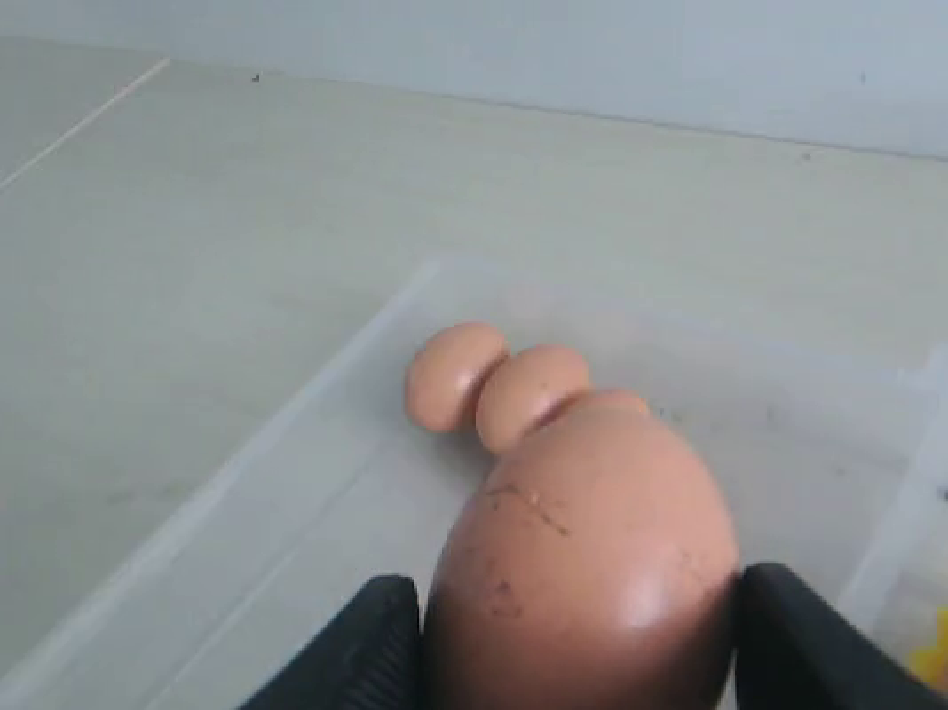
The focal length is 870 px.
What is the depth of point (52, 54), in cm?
86.0
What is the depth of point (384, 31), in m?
0.615
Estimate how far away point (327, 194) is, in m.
0.587
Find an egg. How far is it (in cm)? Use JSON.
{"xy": [577, 643], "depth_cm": 10.2}
